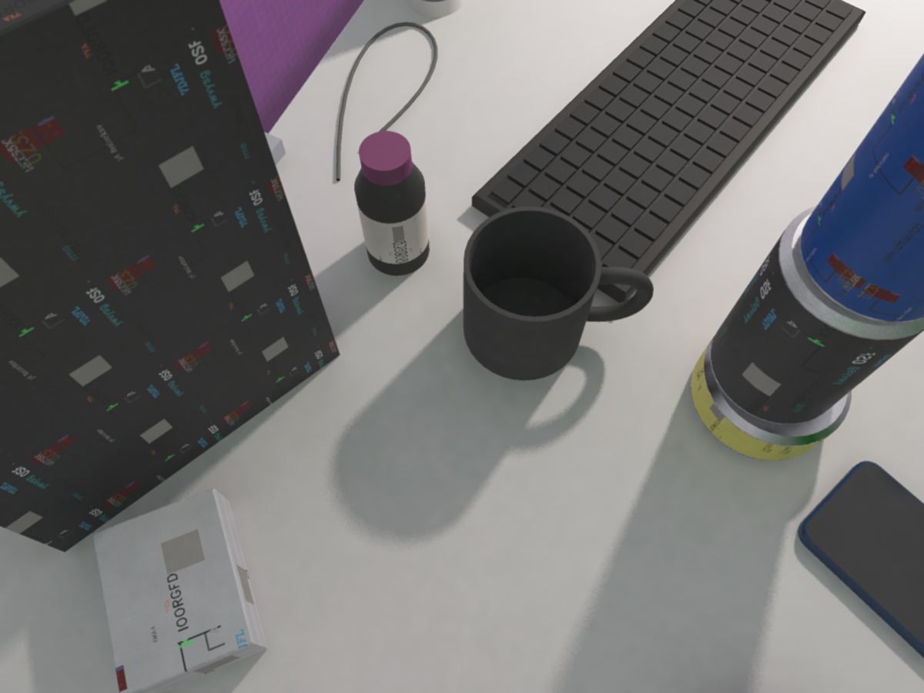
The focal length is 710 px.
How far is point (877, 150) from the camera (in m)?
0.26
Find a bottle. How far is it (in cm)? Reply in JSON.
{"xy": [392, 204], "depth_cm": 42.3}
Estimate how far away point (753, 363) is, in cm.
36.6
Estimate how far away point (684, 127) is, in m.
0.53
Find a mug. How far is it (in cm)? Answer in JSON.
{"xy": [537, 282], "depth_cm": 48.0}
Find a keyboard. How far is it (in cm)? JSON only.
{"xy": [670, 122], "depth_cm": 52.8}
